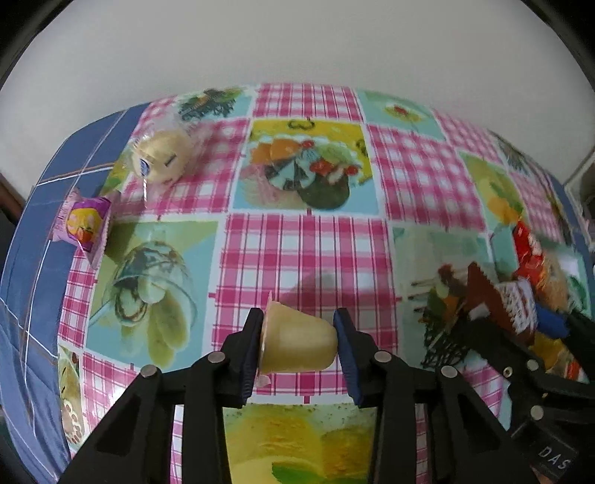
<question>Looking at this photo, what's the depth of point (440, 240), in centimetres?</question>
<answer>around 16.5 centimetres</answer>
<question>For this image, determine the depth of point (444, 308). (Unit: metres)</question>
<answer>around 0.145 metres</answer>
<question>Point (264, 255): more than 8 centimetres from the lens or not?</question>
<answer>yep</answer>
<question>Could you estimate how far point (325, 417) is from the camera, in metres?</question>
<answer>around 0.115 metres</answer>
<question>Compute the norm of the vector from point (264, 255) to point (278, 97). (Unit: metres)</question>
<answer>around 0.201 metres</answer>
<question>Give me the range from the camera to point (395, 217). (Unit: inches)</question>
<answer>around 6.7 inches</answer>
